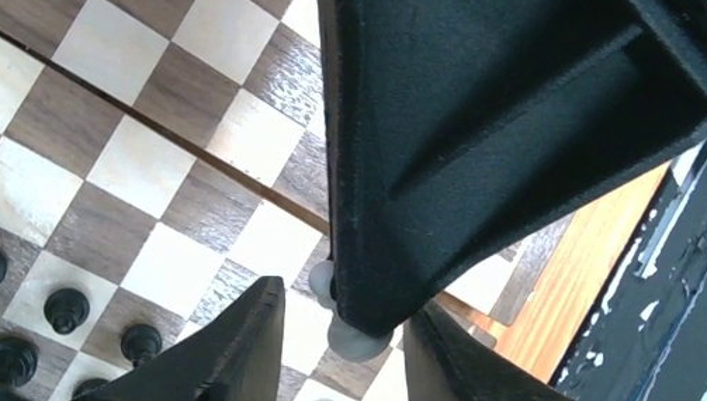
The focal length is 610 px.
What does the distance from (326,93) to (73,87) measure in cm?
14.9

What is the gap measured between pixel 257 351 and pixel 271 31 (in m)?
0.161

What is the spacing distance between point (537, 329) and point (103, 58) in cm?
26.4

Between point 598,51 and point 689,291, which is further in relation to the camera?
point 689,291

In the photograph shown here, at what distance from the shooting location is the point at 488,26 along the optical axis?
0.094 m

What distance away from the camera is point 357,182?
105 millimetres

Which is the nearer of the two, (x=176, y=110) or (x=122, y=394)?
(x=122, y=394)

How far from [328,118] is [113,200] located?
0.148 metres

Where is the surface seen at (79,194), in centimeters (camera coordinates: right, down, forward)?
(-10.1, -0.2, 22.1)

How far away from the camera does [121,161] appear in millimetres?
224

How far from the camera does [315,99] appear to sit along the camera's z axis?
247 mm

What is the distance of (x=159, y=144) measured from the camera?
0.747 feet

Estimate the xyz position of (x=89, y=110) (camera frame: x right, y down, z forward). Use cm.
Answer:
(-9.5, -3.2, 21.7)

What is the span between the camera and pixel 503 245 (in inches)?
4.55

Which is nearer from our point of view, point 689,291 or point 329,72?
point 329,72

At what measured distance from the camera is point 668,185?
0.363m

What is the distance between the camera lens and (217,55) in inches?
9.09

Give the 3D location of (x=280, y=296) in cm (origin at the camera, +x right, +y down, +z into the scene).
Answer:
(-1.8, 2.3, 14.5)

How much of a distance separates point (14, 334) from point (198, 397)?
0.183 meters

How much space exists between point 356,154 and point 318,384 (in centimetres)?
19.4

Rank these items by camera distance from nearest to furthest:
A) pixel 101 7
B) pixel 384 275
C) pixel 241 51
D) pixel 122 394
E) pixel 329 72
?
pixel 122 394
pixel 329 72
pixel 384 275
pixel 101 7
pixel 241 51

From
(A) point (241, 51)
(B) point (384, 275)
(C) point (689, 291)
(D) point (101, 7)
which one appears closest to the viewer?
(B) point (384, 275)

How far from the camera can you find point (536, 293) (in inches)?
13.33
